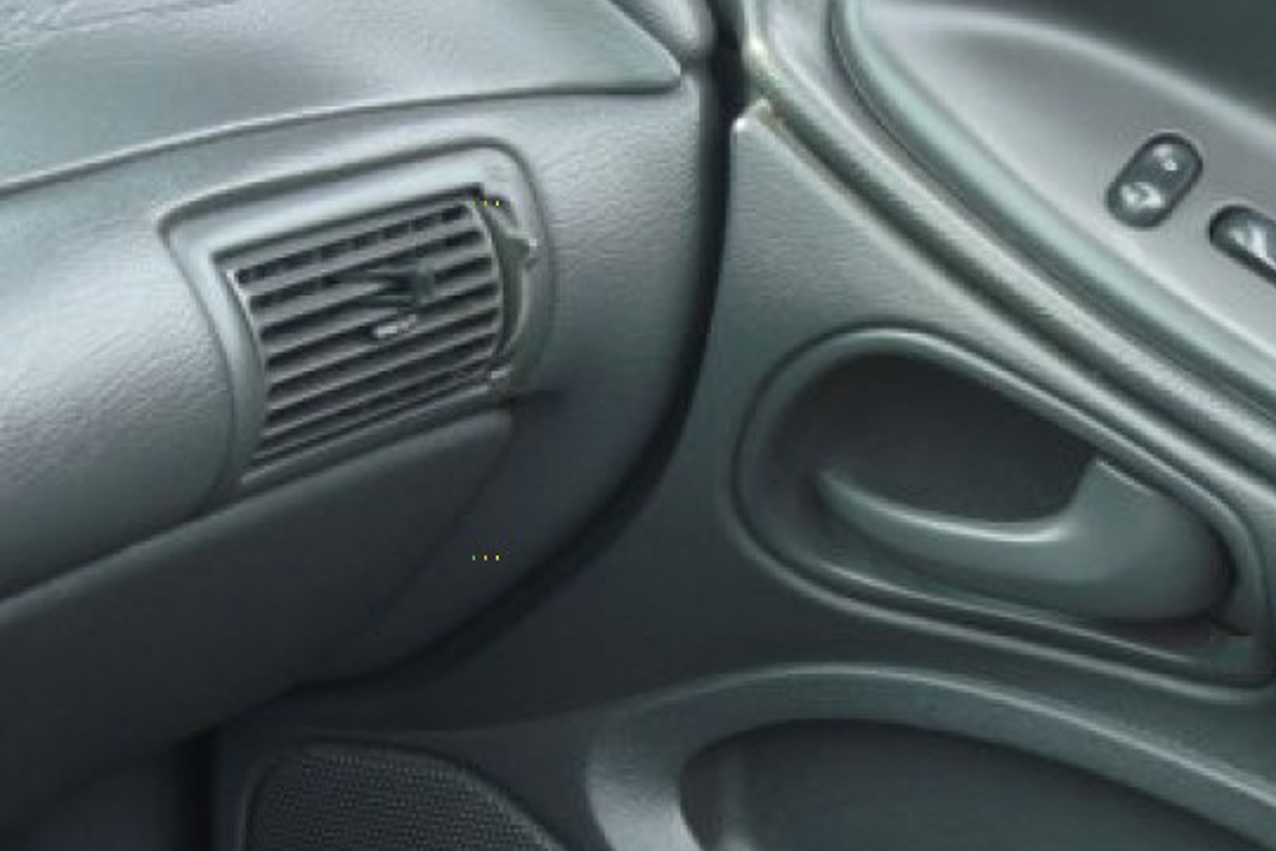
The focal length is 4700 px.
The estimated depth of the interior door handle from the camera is 4.6 feet.
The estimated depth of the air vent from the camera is 4.2 feet.
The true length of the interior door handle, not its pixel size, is 0.4 feet.
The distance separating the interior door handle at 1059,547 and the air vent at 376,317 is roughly 0.7 feet.
